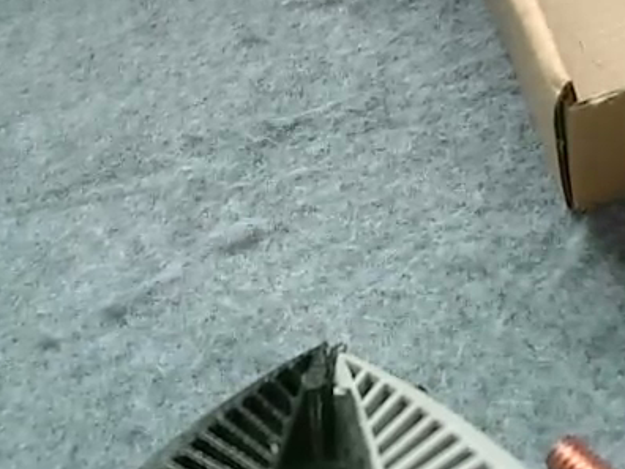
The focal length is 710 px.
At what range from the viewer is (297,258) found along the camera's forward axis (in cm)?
18.7

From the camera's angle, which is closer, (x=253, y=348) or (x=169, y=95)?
(x=253, y=348)

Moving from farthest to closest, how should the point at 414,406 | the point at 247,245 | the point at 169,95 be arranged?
the point at 169,95 > the point at 247,245 > the point at 414,406

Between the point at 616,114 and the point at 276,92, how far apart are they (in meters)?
0.112

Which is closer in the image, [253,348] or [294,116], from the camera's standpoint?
[253,348]

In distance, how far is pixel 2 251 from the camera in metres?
0.230

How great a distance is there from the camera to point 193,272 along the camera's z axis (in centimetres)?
19.9

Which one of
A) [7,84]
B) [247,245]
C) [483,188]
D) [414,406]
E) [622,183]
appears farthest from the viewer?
[7,84]

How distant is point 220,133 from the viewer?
0.701 ft

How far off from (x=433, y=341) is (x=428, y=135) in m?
0.056

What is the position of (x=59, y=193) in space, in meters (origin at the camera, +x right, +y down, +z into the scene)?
(-0.078, -0.013, 0.230)

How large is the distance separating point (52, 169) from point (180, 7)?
0.219 ft

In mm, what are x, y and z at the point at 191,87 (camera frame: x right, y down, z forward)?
(-37, -45, 225)

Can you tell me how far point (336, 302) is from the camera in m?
0.178

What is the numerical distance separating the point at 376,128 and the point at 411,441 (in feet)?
0.360

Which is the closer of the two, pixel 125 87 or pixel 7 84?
pixel 125 87

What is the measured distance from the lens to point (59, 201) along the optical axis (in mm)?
229

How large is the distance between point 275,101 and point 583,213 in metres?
0.094

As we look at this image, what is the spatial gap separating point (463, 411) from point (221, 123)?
111 mm

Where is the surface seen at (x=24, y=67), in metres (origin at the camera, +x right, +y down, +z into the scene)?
(-0.100, -0.058, 0.259)

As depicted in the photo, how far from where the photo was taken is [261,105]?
212mm

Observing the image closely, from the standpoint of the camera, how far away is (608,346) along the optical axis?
0.149 meters

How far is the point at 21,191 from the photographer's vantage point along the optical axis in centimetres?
23.7
